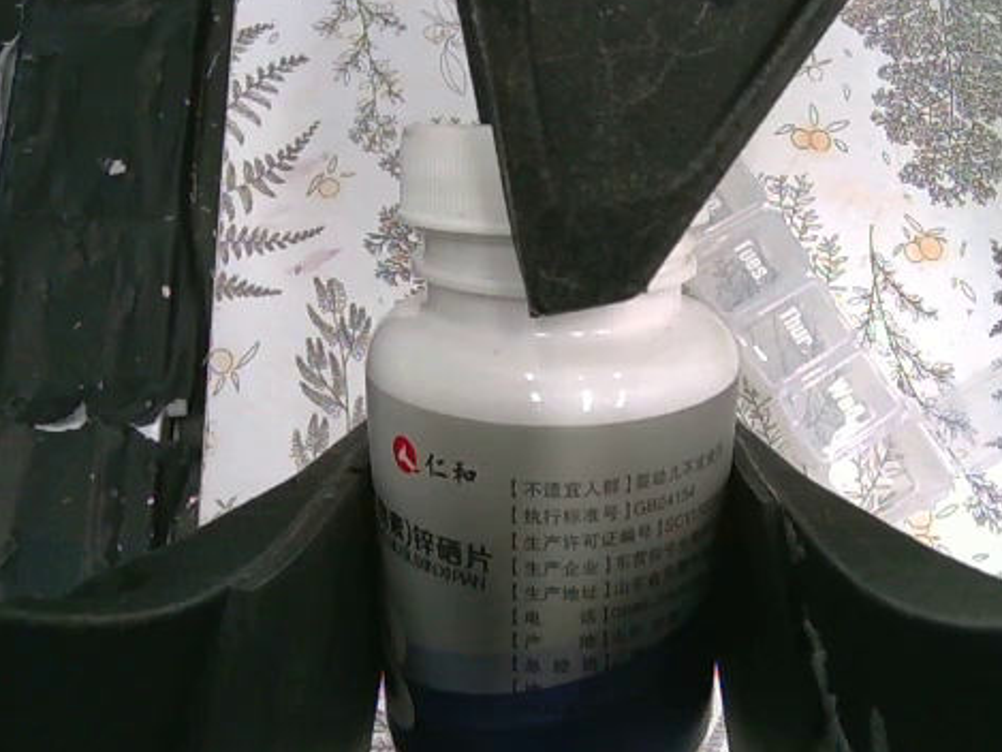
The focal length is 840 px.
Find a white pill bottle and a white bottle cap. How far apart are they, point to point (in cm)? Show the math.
White pill bottle: pixel (554, 449), depth: about 9.4 cm
White bottle cap: pixel (449, 167), depth: about 9.6 cm
Gap in the image plane: about 3.4 cm
Depth gap = 9.6 - 9.4 = 0.2 cm
Distance = sqrt(gap in the image plane^2 + depth gap^2) = sqrt(3.4^2 + 0.2^2) = 3.4 cm
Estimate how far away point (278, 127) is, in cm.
31.0
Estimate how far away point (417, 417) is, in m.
0.10
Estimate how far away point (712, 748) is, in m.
0.26
